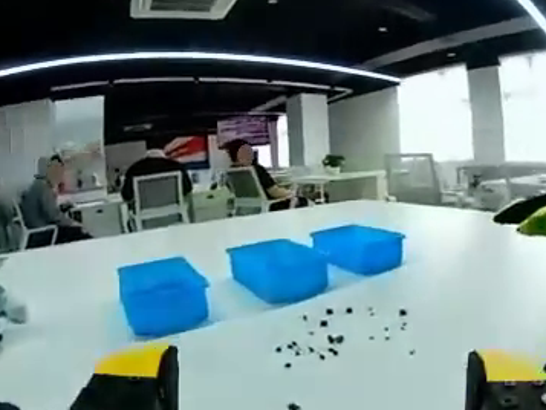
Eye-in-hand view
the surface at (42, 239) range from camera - 219 cm
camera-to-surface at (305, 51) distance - 399 cm
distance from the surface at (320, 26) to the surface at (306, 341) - 366 cm
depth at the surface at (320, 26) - 325 cm
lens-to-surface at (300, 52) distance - 402 cm
